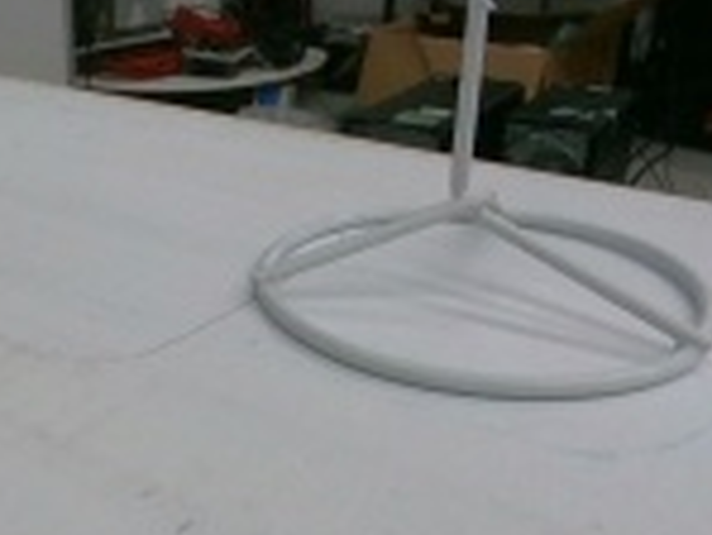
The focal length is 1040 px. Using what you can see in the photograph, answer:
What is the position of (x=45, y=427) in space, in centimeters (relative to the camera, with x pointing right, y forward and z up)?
(-7.6, 24.7, -4.0)

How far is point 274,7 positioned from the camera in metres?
3.530

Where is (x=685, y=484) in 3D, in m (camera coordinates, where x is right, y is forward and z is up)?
(0.070, 0.248, -0.048)

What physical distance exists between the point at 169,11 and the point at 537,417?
127.46 inches

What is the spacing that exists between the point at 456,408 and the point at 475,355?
32 mm

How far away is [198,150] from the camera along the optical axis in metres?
0.475

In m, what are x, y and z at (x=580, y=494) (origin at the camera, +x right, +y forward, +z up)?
(0.047, 0.241, -0.050)

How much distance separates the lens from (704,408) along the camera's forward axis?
0.281 metres

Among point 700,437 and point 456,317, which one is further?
point 456,317

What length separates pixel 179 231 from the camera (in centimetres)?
37.9

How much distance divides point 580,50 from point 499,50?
183 millimetres

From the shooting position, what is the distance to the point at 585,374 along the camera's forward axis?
0.949ft

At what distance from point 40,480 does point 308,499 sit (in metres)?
0.060

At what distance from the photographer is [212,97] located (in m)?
3.166

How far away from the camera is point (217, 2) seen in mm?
3521

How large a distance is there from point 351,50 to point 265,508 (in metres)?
3.295

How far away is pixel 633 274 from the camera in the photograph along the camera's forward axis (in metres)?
0.360

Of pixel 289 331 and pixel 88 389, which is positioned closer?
pixel 88 389

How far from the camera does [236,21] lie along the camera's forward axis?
10.531ft

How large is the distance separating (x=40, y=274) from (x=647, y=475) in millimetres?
192
